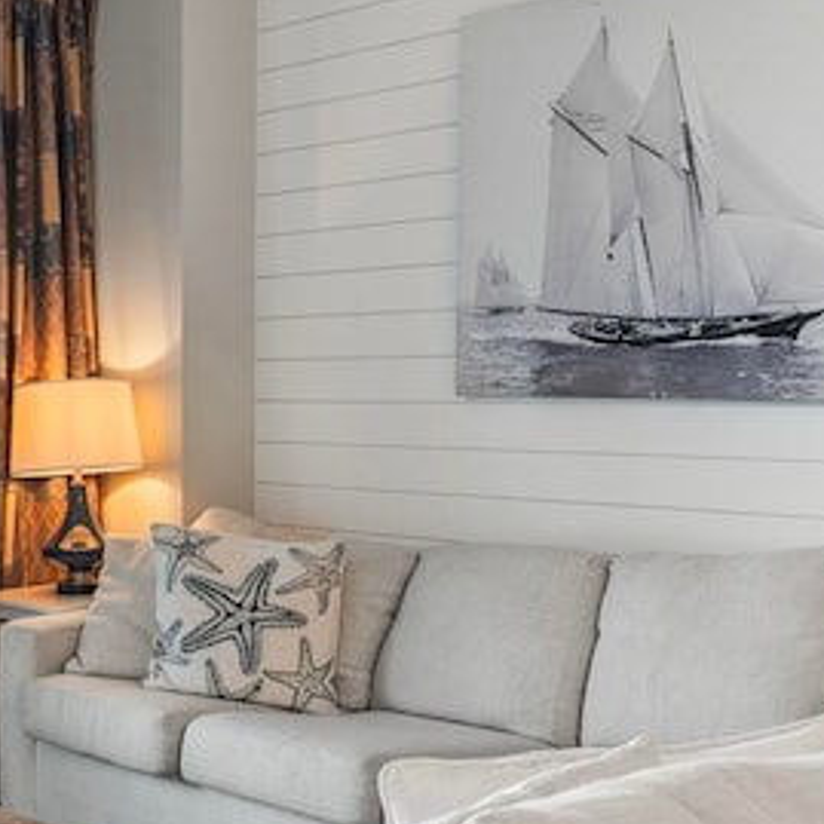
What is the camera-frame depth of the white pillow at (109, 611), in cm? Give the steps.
Edges: (144, 535), (105, 677)
True size parallel to the image plane ≈ 38.7 cm
Size in pixels = √((144 − 105)² + (677 − 535)²) = 147 px
Focal length ≈ 1530 px
Distance from the camera = focal length × true size / size in pixels = 1530 × 38.7 / 147 = 402.8 cm
